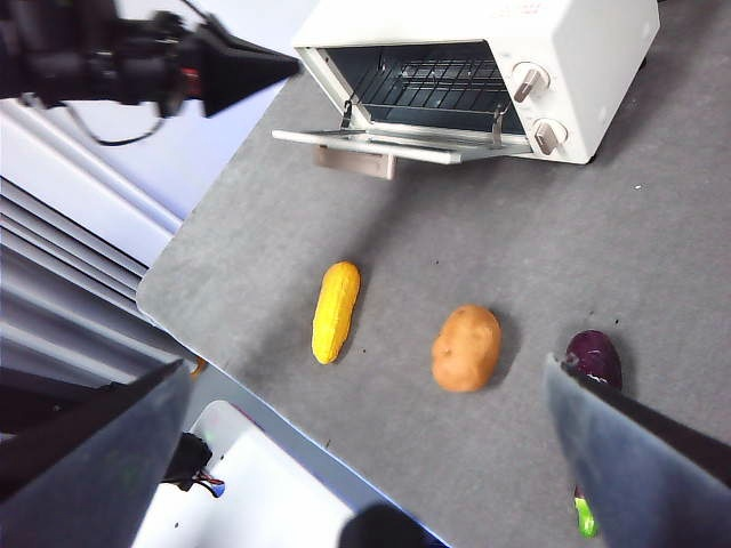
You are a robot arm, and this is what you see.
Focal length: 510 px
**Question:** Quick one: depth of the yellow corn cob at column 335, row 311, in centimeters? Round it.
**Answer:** Roughly 63 cm

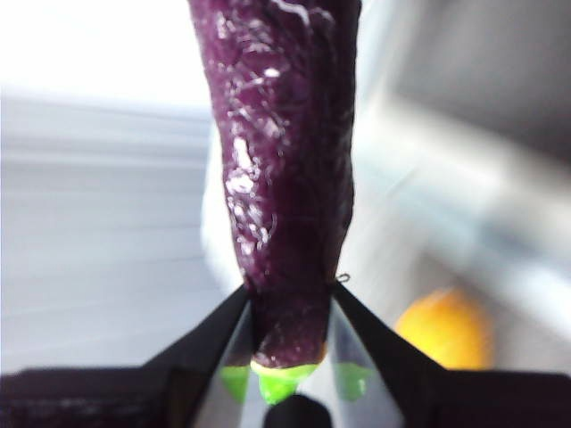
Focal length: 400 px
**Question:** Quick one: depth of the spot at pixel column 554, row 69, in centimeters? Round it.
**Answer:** Roughly 18 cm

